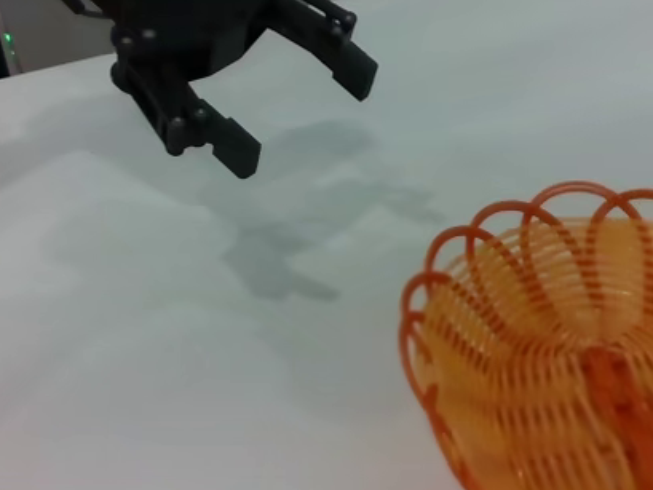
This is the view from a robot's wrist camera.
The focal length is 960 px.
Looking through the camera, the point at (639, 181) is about 47.4 cm away.
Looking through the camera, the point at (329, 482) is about 33.5 cm away.
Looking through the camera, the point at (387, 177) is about 51.4 cm away.
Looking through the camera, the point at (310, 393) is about 37.6 cm away.
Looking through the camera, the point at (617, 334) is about 34.9 cm away.
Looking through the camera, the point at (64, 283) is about 46.9 cm away.
